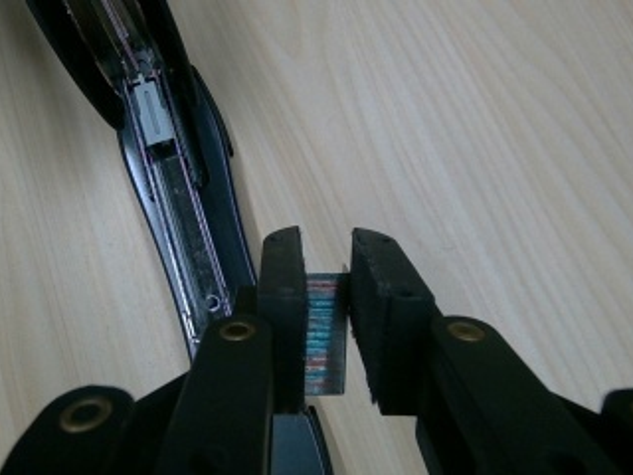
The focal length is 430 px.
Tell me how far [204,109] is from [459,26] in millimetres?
148

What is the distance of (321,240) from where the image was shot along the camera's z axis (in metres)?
0.22

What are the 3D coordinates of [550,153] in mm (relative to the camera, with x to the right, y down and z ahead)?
(120, -43, 229)

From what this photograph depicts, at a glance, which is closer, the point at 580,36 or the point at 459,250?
the point at 459,250

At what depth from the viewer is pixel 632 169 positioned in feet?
0.75

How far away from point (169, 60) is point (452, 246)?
0.16 metres

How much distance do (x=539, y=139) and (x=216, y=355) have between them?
8.71 inches

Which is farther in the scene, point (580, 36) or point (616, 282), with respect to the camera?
point (580, 36)

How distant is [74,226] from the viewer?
0.699 ft

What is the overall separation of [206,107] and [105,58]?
1.93 inches

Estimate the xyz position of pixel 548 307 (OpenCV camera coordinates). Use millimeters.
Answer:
(112, 34, 214)

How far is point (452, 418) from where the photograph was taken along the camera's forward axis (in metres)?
0.07

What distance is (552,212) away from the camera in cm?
22.3

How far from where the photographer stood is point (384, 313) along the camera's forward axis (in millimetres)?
76

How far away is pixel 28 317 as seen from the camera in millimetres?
204

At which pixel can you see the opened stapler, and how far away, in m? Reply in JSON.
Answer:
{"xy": [171, 165], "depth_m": 0.186}

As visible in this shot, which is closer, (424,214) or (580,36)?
(424,214)

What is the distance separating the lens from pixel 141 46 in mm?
182
